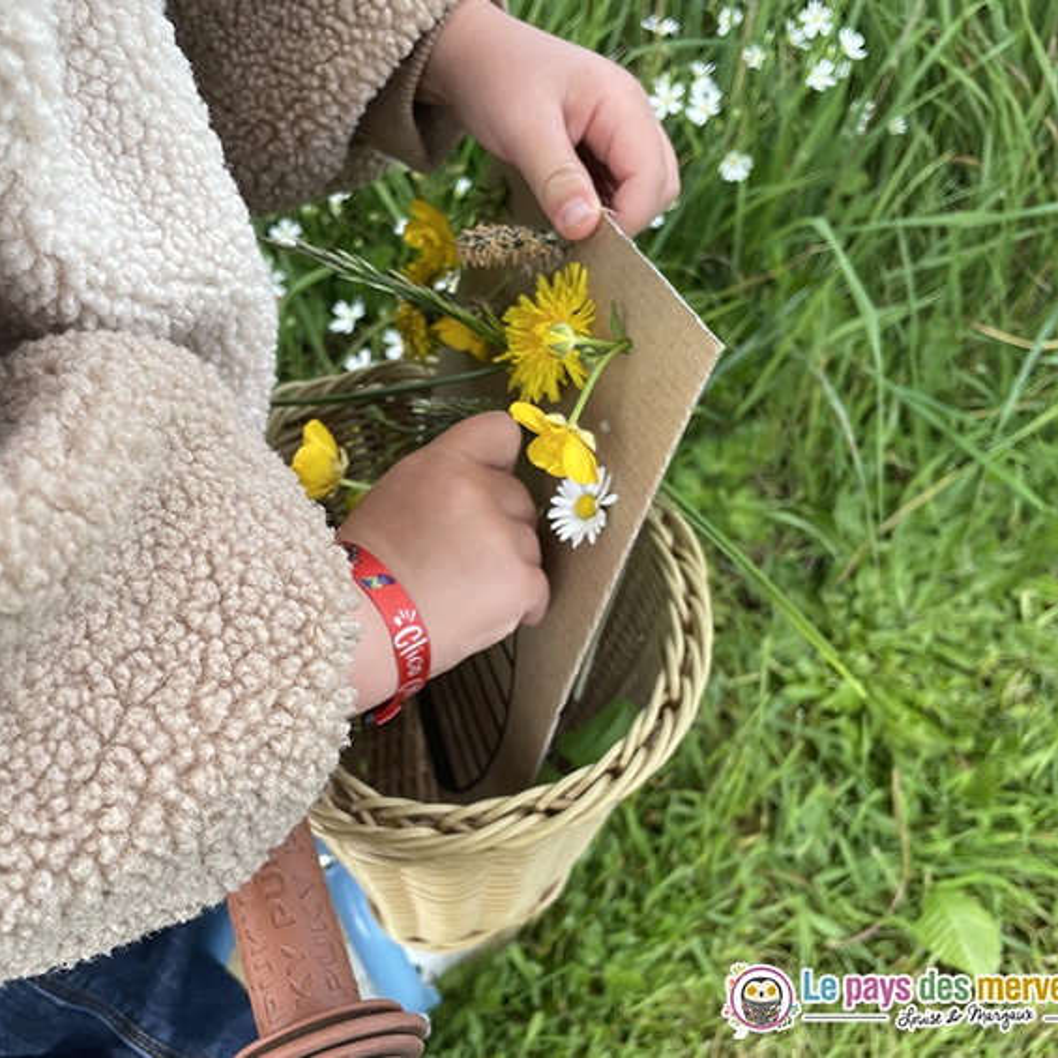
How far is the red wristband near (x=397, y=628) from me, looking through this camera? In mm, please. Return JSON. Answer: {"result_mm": 396}
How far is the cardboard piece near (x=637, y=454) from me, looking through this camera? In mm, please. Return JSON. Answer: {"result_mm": 423}
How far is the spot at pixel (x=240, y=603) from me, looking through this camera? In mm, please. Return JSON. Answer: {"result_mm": 336}
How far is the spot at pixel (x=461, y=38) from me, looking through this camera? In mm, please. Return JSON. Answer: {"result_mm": 460}
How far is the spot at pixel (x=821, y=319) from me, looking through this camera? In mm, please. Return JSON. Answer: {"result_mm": 628}
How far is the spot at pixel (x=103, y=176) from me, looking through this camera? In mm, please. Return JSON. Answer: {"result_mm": 358}
